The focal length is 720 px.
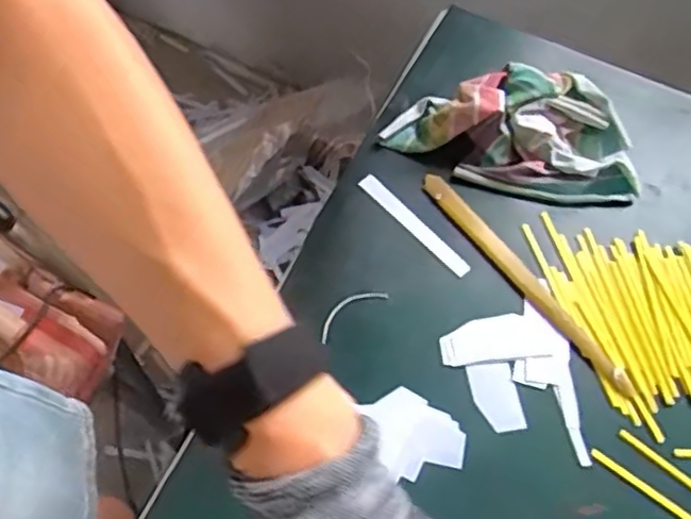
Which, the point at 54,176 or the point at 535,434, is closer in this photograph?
the point at 54,176

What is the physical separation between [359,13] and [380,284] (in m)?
0.945

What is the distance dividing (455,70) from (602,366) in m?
0.277

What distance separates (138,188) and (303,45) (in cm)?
126.4

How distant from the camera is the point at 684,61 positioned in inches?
45.54

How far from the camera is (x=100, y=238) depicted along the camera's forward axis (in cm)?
25.1

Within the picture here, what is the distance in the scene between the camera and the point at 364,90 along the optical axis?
1.108 m

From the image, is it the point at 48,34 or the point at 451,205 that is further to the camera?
the point at 451,205

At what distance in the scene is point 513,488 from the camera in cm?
45.1

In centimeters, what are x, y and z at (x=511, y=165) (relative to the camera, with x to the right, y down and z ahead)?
(12.9, -7.3, 55.8)

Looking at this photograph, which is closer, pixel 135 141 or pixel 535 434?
pixel 135 141

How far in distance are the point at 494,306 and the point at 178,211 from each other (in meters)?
0.310

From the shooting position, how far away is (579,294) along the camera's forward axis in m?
0.520

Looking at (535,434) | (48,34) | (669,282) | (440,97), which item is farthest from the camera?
(440,97)

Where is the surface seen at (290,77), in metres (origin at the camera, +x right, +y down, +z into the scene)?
(-0.115, -0.382, 1.501)

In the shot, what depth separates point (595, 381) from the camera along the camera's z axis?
0.488 meters

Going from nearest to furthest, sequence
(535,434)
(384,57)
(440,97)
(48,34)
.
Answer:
(48,34), (535,434), (440,97), (384,57)

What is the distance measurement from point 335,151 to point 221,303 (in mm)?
960

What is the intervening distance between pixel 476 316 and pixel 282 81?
111.3 centimetres

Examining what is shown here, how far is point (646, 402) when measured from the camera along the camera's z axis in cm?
48.3

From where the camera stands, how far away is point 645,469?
46.4 cm

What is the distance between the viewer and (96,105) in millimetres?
241

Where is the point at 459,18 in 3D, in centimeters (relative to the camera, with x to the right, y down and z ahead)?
(10.2, -21.4, 63.8)
